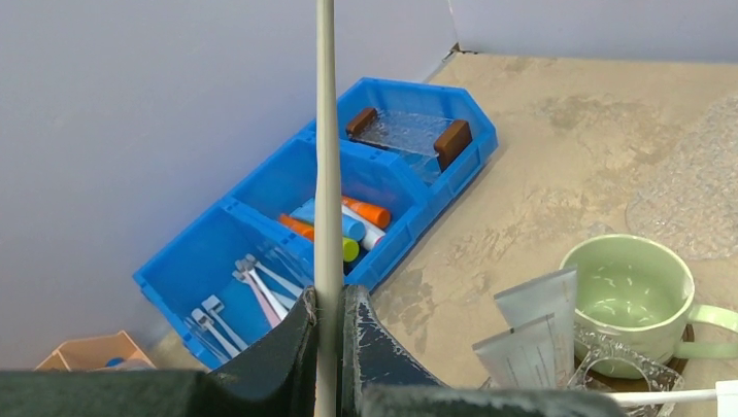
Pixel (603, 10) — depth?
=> approximately 72.6 cm
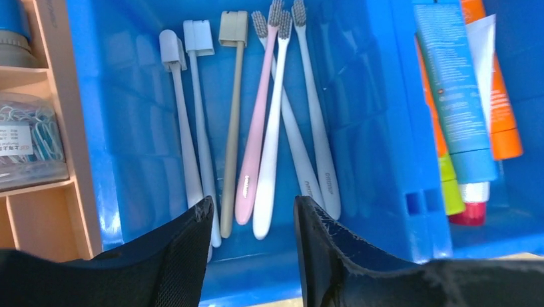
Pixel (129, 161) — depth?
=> approximately 14.6 cm
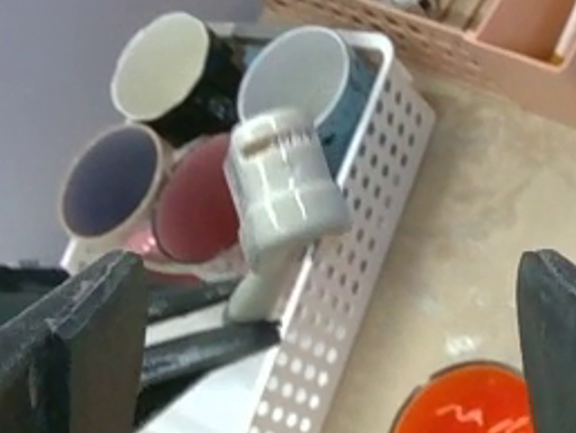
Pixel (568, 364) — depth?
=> approximately 11.4 cm
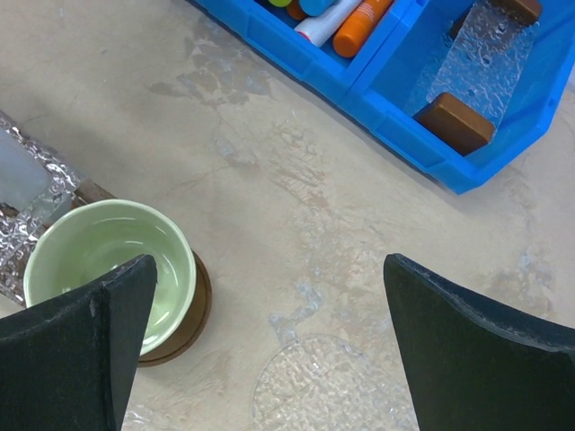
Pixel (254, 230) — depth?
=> approximately 35.3 cm
